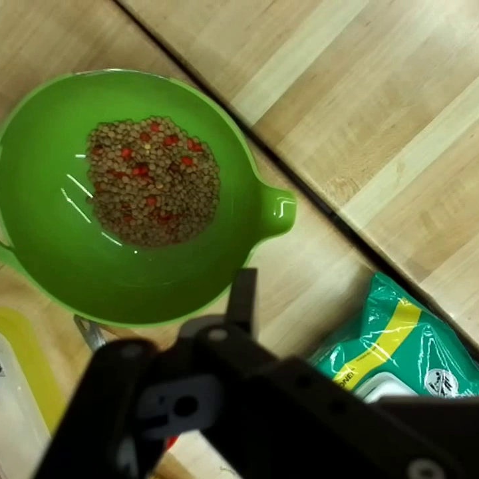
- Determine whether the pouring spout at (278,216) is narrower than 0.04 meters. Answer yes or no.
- Yes.
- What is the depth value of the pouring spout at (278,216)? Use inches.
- 13.9 inches.
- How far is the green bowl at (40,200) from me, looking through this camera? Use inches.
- 14.5 inches.
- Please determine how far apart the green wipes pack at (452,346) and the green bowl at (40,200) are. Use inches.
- 14.1 inches.
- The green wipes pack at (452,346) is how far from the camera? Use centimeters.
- 43.3 centimeters.
